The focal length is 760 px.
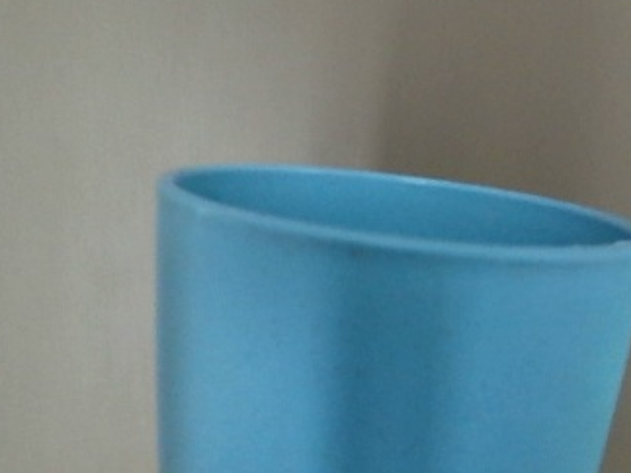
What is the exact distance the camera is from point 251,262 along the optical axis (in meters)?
0.100

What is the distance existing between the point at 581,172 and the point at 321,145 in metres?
0.130

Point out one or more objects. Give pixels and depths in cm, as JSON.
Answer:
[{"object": "cup", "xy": [395, 434], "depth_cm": 10.1}]

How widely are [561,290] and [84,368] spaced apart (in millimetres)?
300

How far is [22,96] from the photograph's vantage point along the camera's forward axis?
361 millimetres

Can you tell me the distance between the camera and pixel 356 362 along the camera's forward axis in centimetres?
9.8

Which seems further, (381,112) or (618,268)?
(381,112)

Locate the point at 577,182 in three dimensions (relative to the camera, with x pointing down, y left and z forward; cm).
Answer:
(-2.7, -13.2, 36.8)

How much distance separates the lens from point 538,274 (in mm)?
103

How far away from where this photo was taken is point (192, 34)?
14.20 inches

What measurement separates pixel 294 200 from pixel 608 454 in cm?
28.8

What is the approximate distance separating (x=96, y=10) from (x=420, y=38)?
0.148 m

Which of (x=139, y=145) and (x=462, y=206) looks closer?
(x=462, y=206)

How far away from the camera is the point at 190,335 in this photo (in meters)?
0.110

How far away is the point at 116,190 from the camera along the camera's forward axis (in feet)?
1.193

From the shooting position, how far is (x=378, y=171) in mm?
365

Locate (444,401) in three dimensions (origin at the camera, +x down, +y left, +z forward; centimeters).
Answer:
(2.2, -1.8, 10.1)

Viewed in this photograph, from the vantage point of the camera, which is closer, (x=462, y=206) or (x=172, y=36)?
(x=462, y=206)
